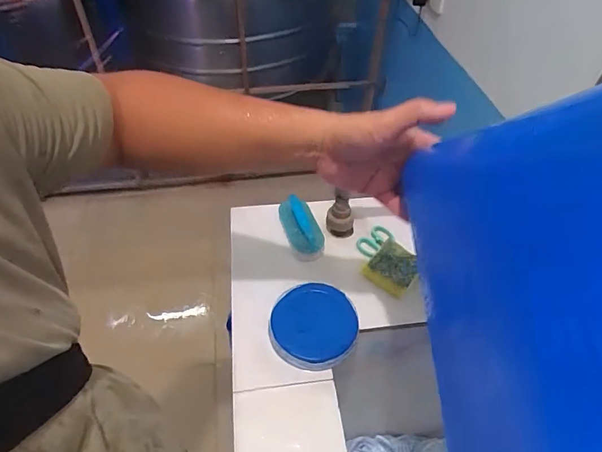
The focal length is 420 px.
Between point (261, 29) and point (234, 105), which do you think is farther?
point (261, 29)

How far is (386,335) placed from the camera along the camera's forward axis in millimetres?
608

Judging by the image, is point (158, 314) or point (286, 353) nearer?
point (286, 353)

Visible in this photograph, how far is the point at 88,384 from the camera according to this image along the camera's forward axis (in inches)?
13.11

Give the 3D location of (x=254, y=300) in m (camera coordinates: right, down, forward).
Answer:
(-0.071, 0.114, 0.642)

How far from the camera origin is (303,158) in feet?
1.380

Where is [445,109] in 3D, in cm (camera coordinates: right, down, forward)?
(12.2, -9.8, 35.2)

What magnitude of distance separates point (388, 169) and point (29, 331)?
0.328 m

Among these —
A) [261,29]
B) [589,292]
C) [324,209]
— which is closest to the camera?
[589,292]

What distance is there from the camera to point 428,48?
1354 millimetres

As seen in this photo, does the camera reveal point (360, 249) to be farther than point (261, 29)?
No

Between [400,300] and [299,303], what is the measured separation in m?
0.149

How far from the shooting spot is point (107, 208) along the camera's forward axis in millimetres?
1905

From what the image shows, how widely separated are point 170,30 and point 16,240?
1.594m

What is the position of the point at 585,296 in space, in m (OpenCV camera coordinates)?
(0.192, 0.048, 0.283)

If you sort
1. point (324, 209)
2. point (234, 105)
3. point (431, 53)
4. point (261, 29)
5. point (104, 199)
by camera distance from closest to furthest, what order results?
point (234, 105) < point (324, 209) < point (431, 53) < point (261, 29) < point (104, 199)

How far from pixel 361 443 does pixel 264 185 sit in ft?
4.377

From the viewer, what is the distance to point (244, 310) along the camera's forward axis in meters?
0.639

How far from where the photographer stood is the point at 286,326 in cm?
56.6

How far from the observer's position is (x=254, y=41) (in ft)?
5.444

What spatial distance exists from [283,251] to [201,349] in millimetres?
992

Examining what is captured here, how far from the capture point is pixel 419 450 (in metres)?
0.818
